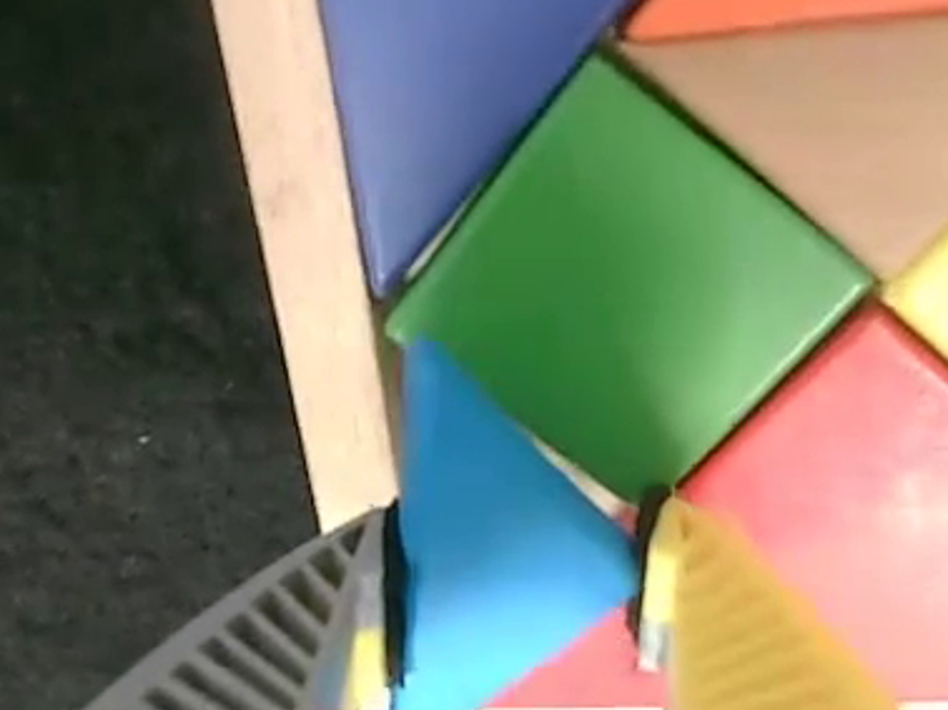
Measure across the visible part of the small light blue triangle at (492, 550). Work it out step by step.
Actual size ≈ 2.5 cm
Opposite edges: (401, 547), (634, 556)
Apparent size = sqrt((634 - 401)^2 + (556 - 547)^2) = 233 px
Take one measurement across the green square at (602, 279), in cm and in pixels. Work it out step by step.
Actual size ≈ 3.6 cm
Opposite edges: (487, 186), (758, 405)
Apparent size = sqrt((758 - 487)^2 + (405 - 186)^2) = 348 px
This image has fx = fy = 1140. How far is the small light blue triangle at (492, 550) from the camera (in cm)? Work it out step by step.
Distance from the camera = focal length * actual size / apparent size = 1140 * 2.5 / 233 = 12.2 cm
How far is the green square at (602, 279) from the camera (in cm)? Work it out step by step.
Distance from the camera = focal length * actual size / apparent size = 1140 * 3.6 / 348 = 11.8 cm
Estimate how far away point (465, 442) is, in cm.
11.3
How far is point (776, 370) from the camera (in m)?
0.12
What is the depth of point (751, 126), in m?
0.11
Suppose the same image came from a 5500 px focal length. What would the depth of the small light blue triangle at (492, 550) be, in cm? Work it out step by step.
Distance from the camera = focal length * actual size / apparent size = 5500 * 2.5 / 233 = 59.0 cm
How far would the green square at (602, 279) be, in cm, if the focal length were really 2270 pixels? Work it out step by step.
Distance from the camera = focal length * actual size / apparent size = 2270 * 3.6 / 348 = 23.5 cm
